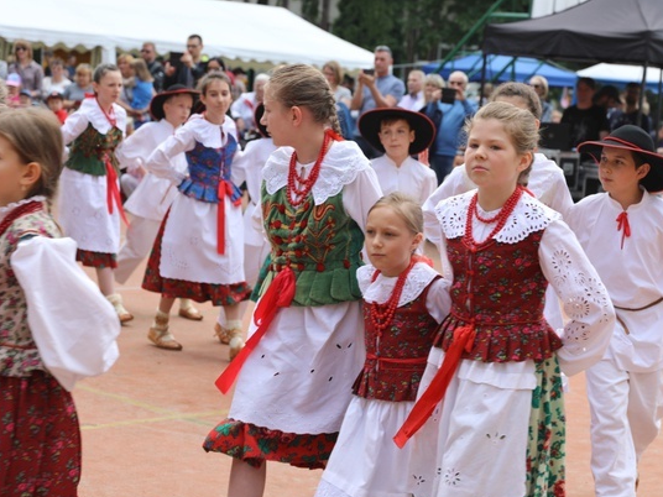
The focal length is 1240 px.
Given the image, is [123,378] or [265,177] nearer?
[265,177]

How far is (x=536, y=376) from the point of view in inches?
168

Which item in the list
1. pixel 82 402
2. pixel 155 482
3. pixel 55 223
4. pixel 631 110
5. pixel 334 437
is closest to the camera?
pixel 55 223

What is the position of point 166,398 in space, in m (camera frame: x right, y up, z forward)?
(-0.98, -0.90, 7.42)

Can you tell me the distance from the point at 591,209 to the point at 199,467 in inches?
89.9

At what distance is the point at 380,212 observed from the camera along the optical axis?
457 centimetres

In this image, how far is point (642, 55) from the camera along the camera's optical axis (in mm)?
15676

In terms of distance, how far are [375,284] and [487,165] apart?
65cm

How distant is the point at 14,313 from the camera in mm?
3748

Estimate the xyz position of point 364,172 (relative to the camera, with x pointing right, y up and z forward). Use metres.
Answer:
(0.13, 0.29, 4.72)

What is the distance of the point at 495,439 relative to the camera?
166 inches

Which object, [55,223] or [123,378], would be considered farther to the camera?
[123,378]

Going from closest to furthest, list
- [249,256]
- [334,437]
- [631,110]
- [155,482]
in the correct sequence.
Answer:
[334,437] → [155,482] → [249,256] → [631,110]

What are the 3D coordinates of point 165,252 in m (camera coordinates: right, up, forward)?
(-1.20, -0.03, 8.95)

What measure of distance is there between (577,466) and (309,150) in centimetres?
283

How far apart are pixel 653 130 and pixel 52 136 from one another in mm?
16604

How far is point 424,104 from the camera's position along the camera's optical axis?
646 inches

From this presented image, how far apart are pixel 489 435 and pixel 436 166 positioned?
41.2 ft

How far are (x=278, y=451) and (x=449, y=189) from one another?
1.71 meters

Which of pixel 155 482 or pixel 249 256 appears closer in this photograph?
pixel 155 482

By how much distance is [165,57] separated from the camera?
22.0 meters

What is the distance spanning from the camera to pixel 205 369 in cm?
836

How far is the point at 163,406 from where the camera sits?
7225 mm
